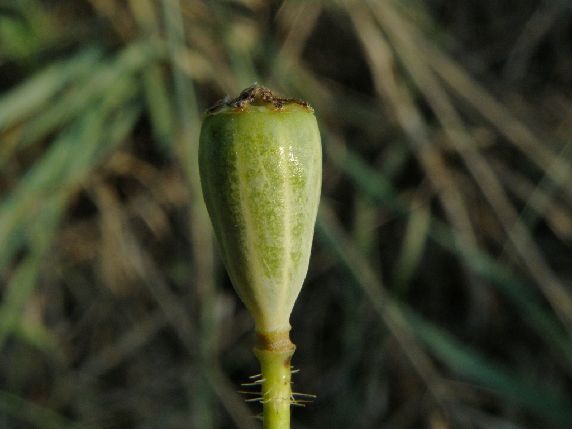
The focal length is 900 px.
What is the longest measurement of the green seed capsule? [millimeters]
Roughly 17 millimetres.
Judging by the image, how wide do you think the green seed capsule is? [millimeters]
Close to 8 millimetres.
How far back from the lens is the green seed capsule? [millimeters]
Somewhere near 62 millimetres.
